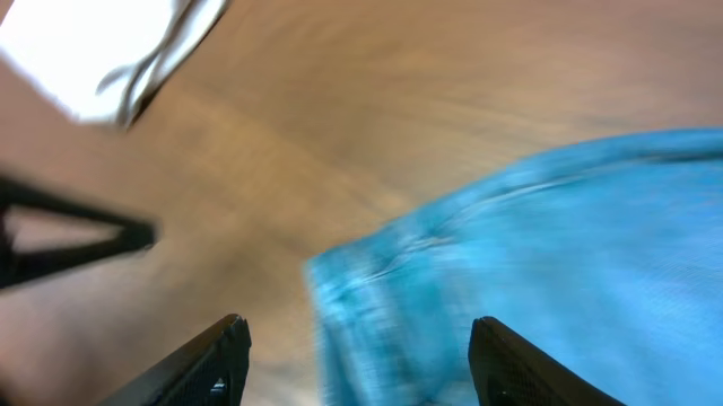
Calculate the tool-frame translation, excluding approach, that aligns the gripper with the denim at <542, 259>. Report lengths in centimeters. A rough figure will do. 11 cm to the right, 5 cm down
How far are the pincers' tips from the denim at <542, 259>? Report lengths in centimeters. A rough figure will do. 16 cm
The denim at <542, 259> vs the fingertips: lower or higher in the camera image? higher
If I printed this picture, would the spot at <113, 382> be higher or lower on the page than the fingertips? lower
